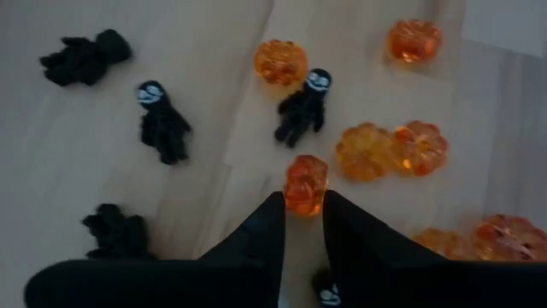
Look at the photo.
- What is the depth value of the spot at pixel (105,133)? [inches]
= 4.9
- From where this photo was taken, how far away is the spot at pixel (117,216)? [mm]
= 107
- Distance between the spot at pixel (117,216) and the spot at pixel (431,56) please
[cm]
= 15.1
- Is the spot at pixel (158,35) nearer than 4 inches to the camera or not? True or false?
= False.
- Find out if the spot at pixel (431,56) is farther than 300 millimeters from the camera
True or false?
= False.
